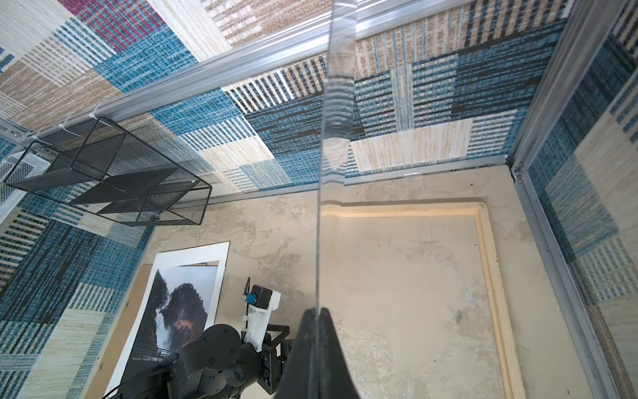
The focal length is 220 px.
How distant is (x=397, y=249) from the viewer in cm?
48.6

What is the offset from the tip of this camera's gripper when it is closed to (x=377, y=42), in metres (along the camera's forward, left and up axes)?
(0.255, -0.098, 0.276)

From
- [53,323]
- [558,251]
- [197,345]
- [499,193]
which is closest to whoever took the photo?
[197,345]

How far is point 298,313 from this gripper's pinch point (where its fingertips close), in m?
0.453

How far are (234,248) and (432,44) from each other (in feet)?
2.089

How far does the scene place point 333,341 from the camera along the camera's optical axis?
7.4 centimetres

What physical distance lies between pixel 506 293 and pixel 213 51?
0.638 meters

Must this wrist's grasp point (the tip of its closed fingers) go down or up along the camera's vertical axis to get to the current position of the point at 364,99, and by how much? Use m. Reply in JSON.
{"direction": "up", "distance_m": 0.230}

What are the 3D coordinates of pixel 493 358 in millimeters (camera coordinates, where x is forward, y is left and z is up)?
(356, -285, -242)

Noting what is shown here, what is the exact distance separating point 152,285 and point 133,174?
33.2 centimetres

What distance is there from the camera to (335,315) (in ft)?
1.548

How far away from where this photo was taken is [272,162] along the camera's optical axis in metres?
0.635

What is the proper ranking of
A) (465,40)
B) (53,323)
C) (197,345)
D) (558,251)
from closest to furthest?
(197,345), (465,40), (558,251), (53,323)

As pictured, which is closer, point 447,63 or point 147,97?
point 447,63

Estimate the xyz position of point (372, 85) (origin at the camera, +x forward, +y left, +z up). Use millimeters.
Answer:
(414, -105, 194)

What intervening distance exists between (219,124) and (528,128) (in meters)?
0.649

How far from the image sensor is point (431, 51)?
353 mm

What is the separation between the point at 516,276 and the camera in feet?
1.288

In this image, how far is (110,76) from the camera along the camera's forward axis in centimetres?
44.9

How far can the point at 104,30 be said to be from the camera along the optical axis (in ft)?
1.232

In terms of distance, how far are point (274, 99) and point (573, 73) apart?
48.1 centimetres

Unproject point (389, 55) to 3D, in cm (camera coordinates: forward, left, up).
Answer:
(36.5, -12.0, 21.7)

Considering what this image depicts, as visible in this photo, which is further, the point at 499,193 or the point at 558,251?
the point at 499,193

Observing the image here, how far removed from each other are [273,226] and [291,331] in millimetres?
257

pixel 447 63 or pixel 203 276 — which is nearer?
pixel 447 63

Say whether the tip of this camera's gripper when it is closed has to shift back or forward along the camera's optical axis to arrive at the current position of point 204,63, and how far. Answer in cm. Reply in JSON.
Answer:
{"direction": "forward", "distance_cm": 25.8}

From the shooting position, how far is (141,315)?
67.5 cm
